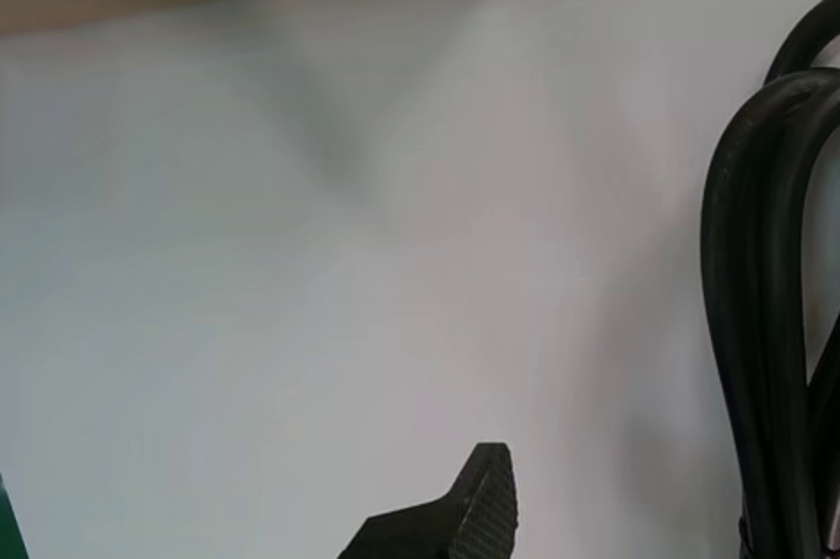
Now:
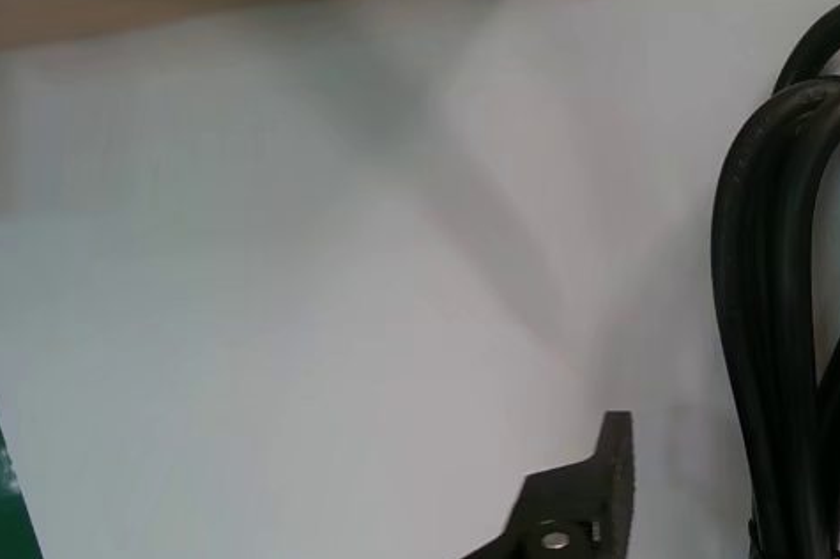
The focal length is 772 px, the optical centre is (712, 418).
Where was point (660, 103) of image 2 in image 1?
[649, 96]
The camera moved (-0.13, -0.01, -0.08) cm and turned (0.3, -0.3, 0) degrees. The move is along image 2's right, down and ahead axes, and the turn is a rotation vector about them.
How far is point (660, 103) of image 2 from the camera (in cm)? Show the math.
In image 1: (649, 96)
Lens distortion: small
With the camera's turn undone = (649, 96) rotated by (-0.3, 0.3, 0) degrees = (653, 101)
Disparity in x = 653 - 660 = -7 px, too small to triangulate
Estimated depth: about 16.7 cm
